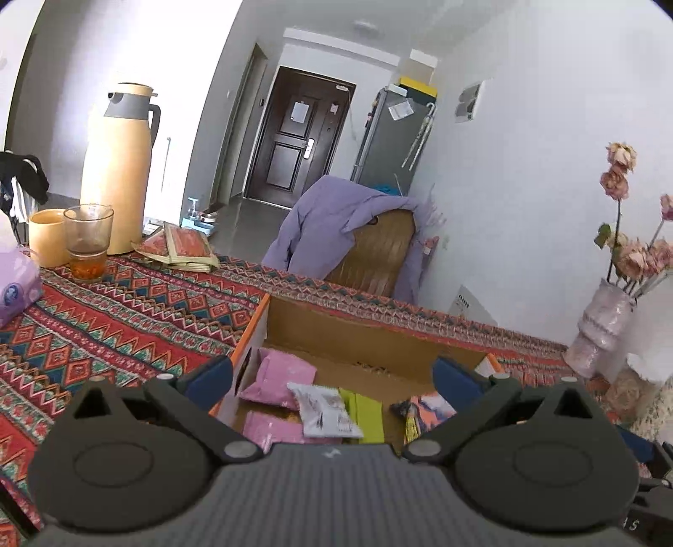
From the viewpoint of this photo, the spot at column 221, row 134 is 2.84 metres away.
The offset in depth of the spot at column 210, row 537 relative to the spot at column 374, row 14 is -2.33 metres.
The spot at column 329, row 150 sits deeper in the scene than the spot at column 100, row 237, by 3.98 metres.
